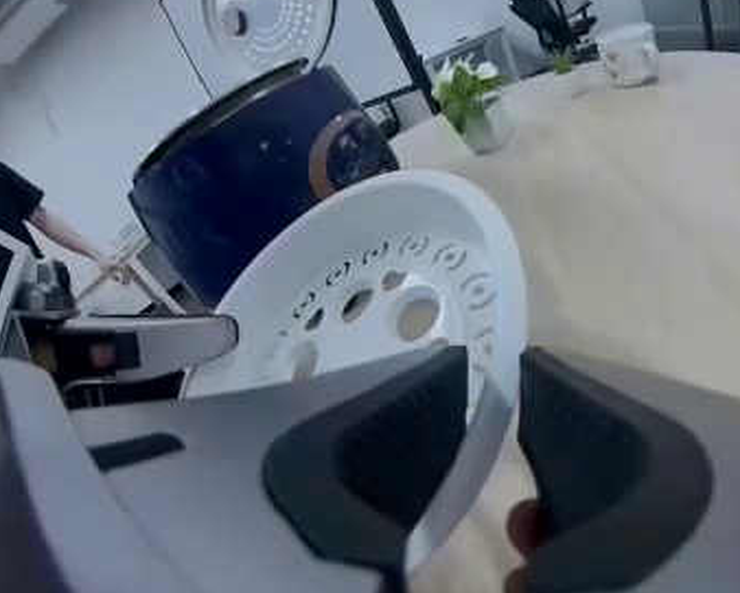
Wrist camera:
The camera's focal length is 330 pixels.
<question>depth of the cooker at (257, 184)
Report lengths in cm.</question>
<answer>The camera is 27.5 cm from the cooker at (257, 184).</answer>
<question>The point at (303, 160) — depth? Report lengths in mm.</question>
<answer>It's roughly 278 mm from the lens.</answer>
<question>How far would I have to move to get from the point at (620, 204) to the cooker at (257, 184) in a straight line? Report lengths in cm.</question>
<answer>~31.6 cm</answer>
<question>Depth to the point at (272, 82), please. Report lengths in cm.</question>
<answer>About 26.5 cm.</answer>
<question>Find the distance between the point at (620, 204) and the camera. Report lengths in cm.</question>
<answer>I'd say 22.4 cm.</answer>
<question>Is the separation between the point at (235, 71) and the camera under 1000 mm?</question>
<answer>yes</answer>
